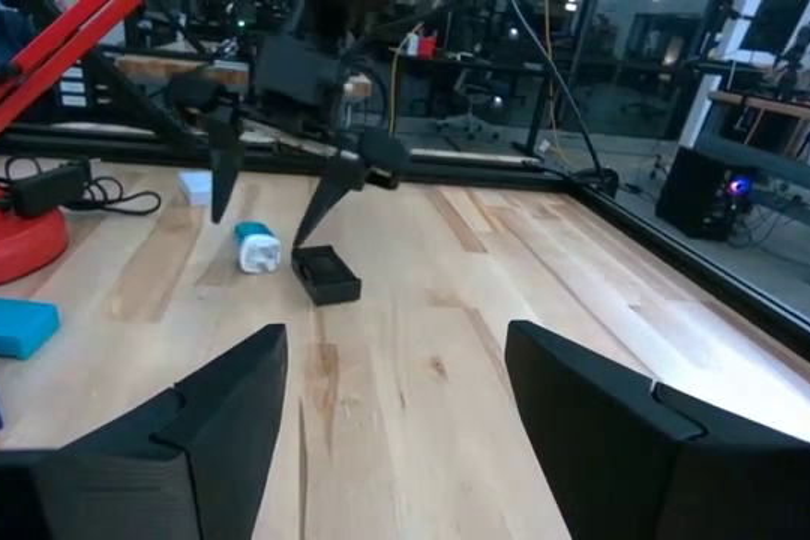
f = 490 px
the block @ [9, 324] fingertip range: 25.8cm
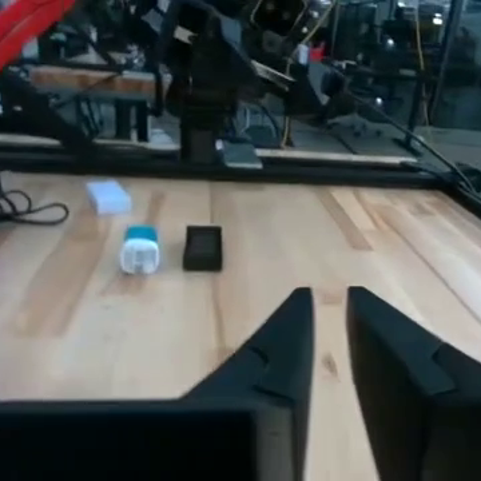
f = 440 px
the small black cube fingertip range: 29.5cm
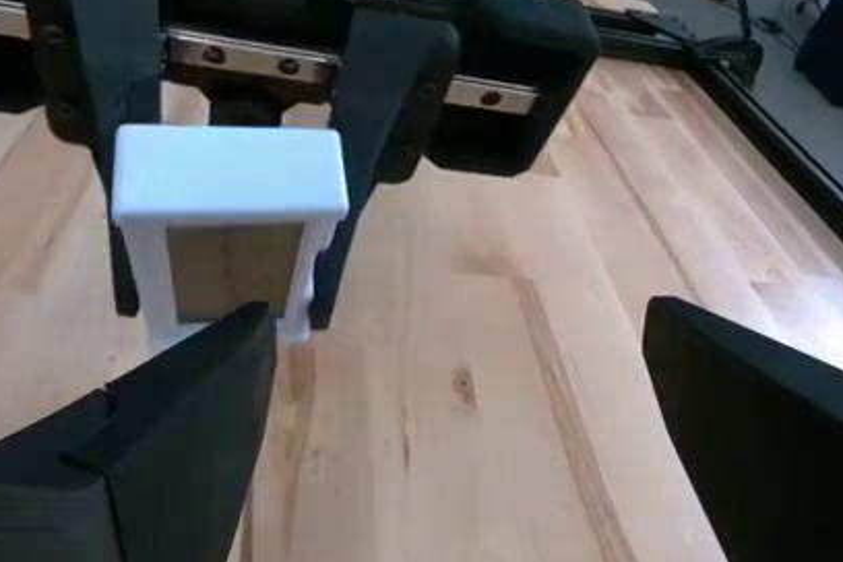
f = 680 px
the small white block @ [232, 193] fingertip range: 4.5cm
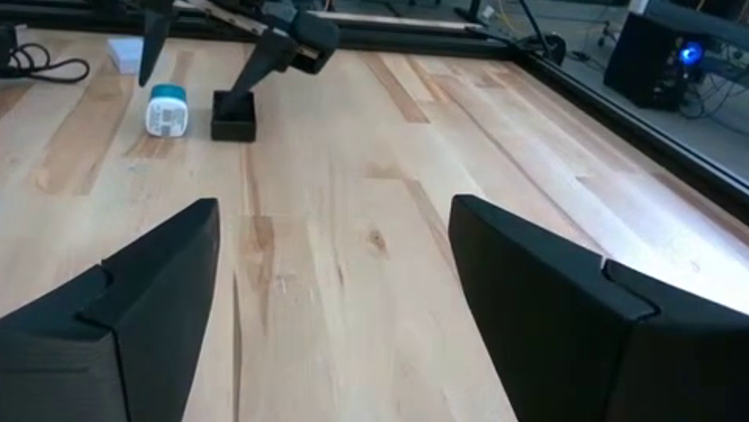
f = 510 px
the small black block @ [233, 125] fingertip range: 28.4cm
